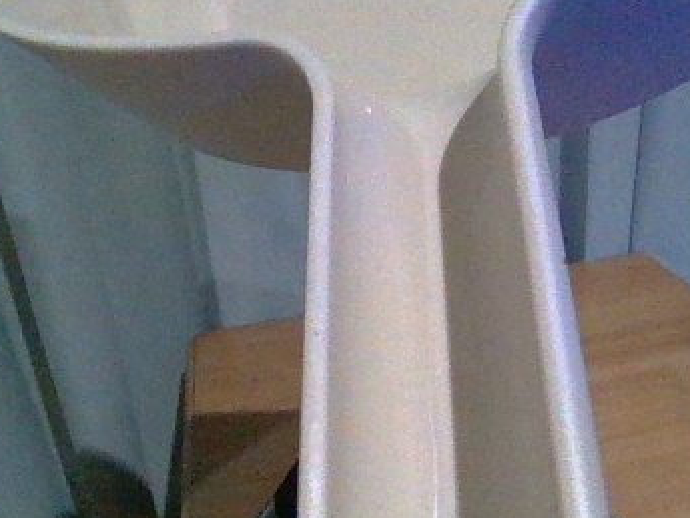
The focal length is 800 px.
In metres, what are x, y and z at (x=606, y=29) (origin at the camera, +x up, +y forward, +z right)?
(0.031, 0.111, 0.036)

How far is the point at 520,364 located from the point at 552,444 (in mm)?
11

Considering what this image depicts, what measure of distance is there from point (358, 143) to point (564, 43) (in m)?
0.032

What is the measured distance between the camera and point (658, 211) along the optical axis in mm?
861

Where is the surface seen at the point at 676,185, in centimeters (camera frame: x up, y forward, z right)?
(7.8, 85.3, 35.4)

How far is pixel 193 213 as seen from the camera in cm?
77.9

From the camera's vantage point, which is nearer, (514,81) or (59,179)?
(514,81)

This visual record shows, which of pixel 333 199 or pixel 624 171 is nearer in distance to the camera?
pixel 333 199

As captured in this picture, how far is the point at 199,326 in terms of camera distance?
32.12 inches

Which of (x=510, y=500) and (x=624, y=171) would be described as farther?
(x=624, y=171)

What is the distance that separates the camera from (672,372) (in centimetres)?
64.0

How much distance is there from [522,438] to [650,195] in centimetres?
83.8

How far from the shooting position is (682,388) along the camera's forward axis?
2.025 ft

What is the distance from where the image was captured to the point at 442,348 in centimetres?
10.7

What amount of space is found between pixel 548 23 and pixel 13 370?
2.465ft

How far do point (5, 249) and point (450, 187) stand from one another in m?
0.696

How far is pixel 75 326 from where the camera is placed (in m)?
0.705

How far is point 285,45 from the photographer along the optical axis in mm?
107

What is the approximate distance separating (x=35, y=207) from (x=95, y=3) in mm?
478

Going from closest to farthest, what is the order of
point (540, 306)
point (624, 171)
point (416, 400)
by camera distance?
point (540, 306)
point (416, 400)
point (624, 171)

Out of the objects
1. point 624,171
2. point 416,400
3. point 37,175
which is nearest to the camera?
point 416,400

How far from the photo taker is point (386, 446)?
0.300ft

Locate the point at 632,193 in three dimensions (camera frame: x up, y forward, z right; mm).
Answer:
(69, 853, 307)
